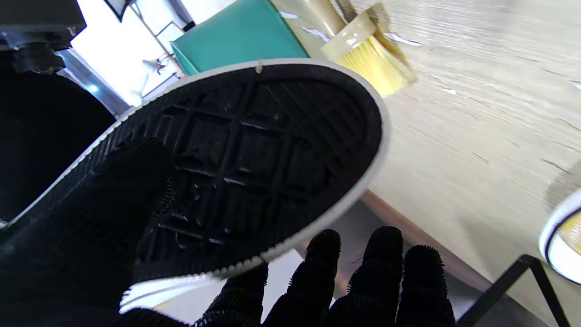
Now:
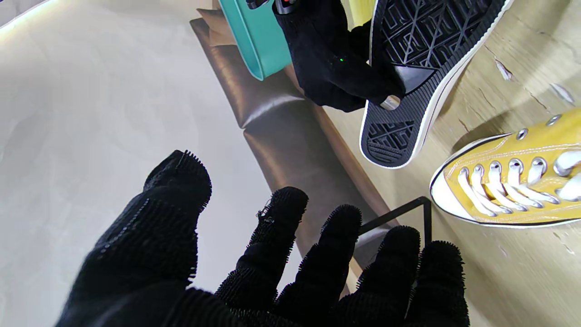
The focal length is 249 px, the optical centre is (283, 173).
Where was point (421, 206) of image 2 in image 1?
[529, 271]
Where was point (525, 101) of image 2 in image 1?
out of view
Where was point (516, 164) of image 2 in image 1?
out of view
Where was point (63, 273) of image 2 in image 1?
out of view
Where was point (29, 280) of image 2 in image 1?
out of view
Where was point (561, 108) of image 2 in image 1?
out of view
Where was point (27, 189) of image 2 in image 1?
out of view
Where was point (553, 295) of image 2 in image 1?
out of view
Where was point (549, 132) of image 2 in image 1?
out of view
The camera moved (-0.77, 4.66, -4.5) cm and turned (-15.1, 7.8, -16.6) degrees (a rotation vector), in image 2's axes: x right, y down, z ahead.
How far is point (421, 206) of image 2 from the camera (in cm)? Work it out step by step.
In image 1: (529, 271)
Lens distortion: small
Corrected for the turn = (529, 271) rotated by (15.1, -7.8, 16.6) degrees = (431, 244)
Parallax in y = 244 - 206 = 38 px
Pixels from centre = 244 - 173 = 71 px
Depth = (focal length * move down - pixels from centre * move ahead) / parallax = (249 * 4.66 - 71 * (-4.5)) / 38 = (1160.34 - (-319.5)) / 38 = 1479.84 / 38 = 38.9 cm
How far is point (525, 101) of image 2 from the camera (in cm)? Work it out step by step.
In image 1: out of view, so can't triangulate
Depth: about 19.2 cm
